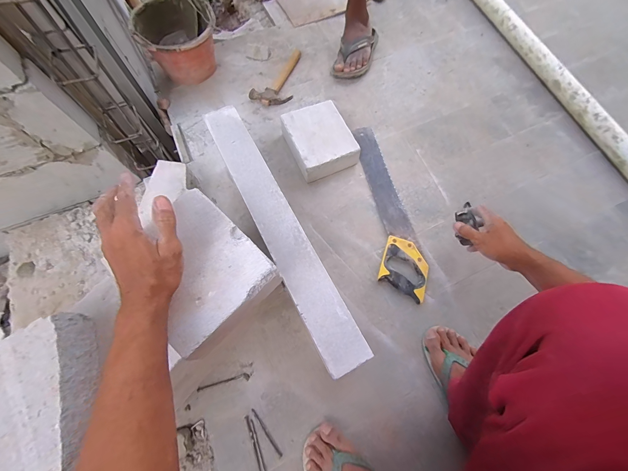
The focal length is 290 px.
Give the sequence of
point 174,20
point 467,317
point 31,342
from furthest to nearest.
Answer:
point 174,20 → point 467,317 → point 31,342

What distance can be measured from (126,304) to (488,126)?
39.72 inches

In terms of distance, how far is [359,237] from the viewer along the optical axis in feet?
2.40

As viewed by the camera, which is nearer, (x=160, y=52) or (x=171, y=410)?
(x=171, y=410)

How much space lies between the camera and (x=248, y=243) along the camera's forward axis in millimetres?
412

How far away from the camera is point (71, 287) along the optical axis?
722mm

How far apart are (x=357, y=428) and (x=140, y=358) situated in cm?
47.0

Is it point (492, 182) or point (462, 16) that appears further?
point (462, 16)

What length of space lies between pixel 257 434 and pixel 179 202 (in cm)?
47.1

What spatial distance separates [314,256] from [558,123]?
2.985ft

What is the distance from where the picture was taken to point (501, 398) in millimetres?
298

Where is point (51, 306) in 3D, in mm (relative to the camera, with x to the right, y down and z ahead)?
(-651, 176, 708)

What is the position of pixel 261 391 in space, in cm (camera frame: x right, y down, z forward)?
(-11.0, 32.6, 59.7)

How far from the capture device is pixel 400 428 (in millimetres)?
575

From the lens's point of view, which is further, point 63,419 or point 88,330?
point 88,330

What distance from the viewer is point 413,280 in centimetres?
67.6

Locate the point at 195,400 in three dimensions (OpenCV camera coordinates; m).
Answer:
(-0.244, 0.339, 0.587)

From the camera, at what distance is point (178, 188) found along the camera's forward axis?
69.3 cm

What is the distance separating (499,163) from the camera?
0.82 m

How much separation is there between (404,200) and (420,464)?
0.58 meters

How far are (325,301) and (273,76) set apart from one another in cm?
78.7

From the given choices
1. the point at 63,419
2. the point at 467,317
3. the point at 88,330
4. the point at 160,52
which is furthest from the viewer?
the point at 160,52

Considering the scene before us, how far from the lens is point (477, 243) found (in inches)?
21.28
